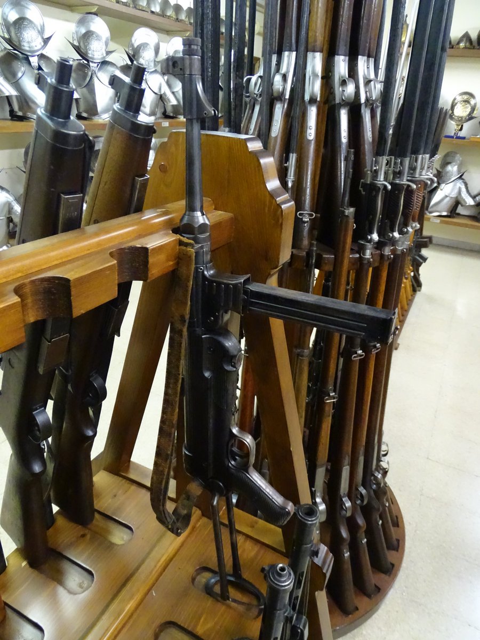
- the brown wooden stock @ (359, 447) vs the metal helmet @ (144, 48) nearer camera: the brown wooden stock
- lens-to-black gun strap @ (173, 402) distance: 0.95m
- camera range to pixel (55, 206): 0.92m
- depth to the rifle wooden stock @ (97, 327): 1.02m
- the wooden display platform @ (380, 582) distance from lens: 1.75m
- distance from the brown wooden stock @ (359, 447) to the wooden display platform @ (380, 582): 0.45m
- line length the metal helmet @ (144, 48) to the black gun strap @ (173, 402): 3.06m
